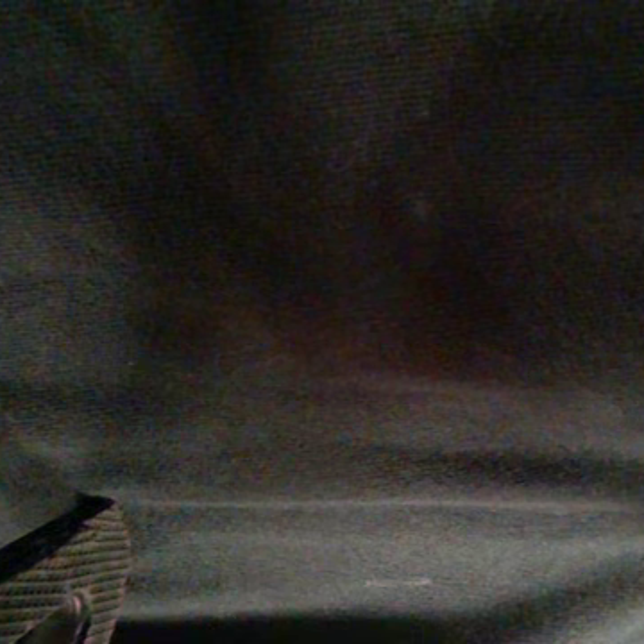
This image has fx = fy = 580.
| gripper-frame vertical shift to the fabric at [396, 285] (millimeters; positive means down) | -44 |
